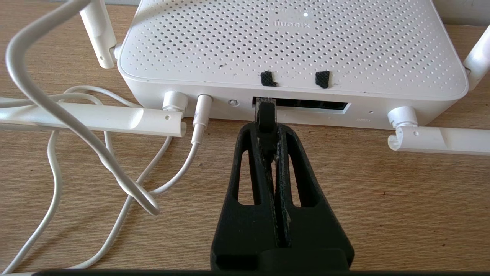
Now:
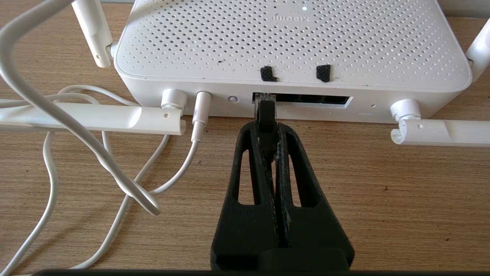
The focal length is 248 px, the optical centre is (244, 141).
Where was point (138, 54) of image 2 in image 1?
[141, 56]
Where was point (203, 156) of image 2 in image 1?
[204, 159]
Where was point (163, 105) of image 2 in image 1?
[164, 107]
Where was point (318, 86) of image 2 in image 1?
[317, 92]
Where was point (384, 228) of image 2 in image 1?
[381, 233]
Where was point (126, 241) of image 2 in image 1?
[127, 241]
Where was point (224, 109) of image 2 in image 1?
[225, 112]
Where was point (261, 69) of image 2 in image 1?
[261, 74]
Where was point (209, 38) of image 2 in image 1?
[212, 42]
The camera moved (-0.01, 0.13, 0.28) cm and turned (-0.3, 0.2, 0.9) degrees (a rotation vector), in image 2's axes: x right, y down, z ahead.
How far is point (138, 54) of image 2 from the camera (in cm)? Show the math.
Match in image 1: (141, 56)
Lens distortion: small
With the camera's turn undone = (141, 56) rotated by (0.3, -0.2, -0.9) degrees = (138, 56)
Disparity in y = 56 - 54 = 2 px, too small to triangulate
Depth ≈ 15.1 cm
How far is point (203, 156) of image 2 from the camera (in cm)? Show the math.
Match in image 1: (204, 159)
Lens distortion: small
With the camera's turn undone = (204, 159) rotated by (0.3, -0.2, -0.9) degrees = (203, 158)
Disparity in y = 158 - 156 = 2 px, too small to triangulate
Depth ≈ 16.6 cm
